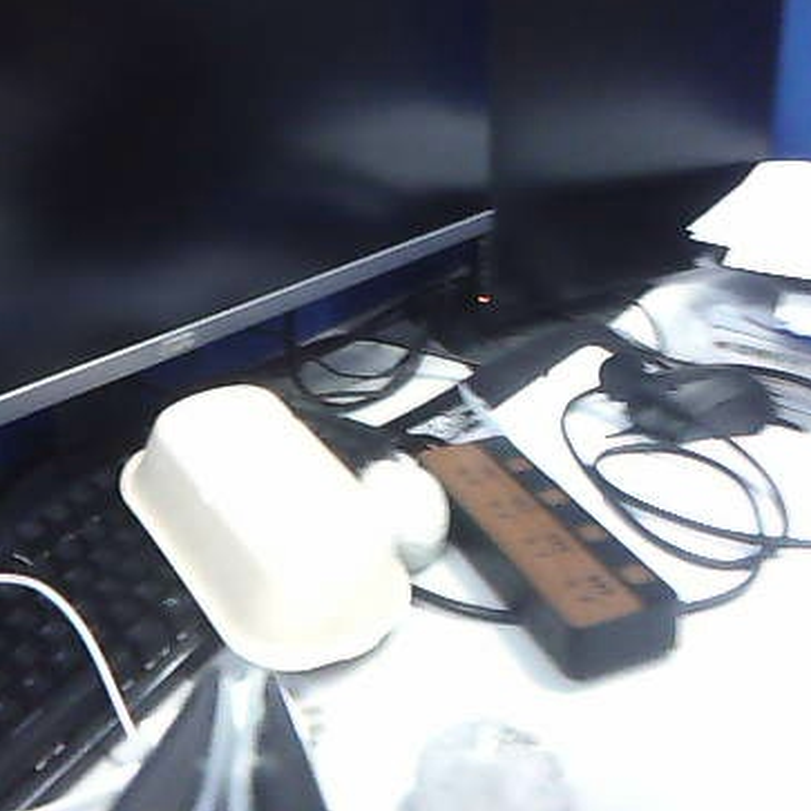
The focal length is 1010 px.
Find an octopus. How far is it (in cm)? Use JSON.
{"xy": [490, 774], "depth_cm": 41.0}
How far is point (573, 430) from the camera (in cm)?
75.1
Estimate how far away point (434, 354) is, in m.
0.891
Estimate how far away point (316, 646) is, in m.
0.517
